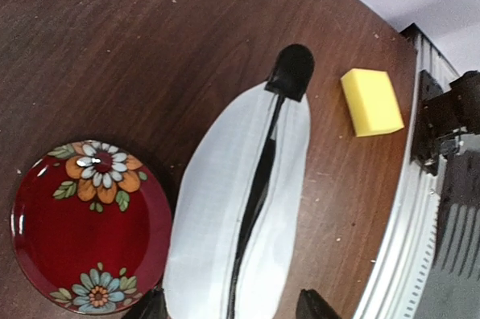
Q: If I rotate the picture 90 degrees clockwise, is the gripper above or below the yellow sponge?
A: Above.
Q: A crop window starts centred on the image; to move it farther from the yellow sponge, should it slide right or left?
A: Left.
